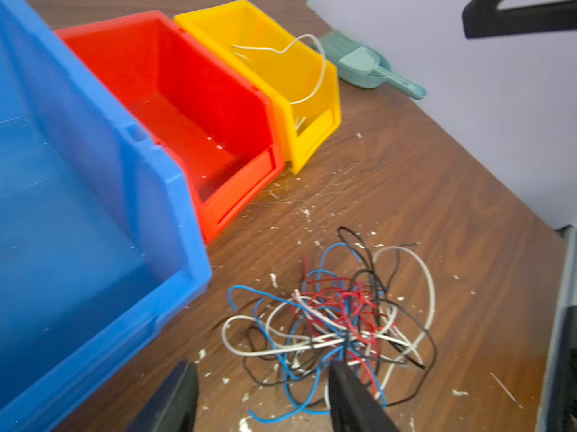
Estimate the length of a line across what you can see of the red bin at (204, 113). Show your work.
True size ≈ 19.1 cm
Edges: (126, 16), (254, 194)
Apparent size = √((254 - 126)² + (194 - 16)²) = 219 px
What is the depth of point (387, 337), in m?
0.243
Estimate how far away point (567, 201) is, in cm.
45.2
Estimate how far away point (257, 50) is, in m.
0.356
